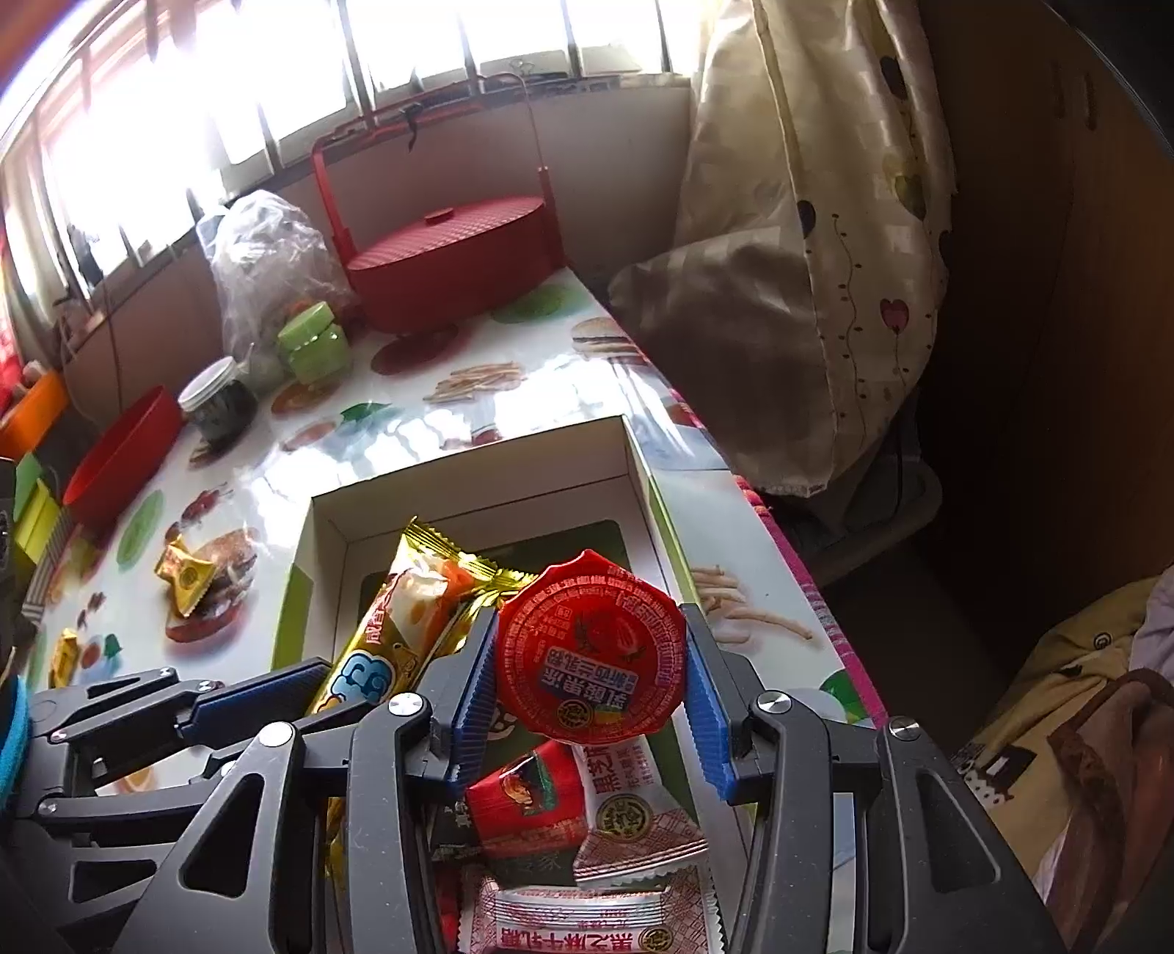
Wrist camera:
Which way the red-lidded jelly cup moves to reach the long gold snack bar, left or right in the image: left.
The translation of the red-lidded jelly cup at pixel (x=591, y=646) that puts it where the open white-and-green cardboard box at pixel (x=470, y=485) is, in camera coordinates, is 5 cm to the left, 4 cm up and 9 cm forward.
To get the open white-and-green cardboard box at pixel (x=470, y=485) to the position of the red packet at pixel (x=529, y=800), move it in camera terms 3 cm to the right, 9 cm down and 8 cm back.
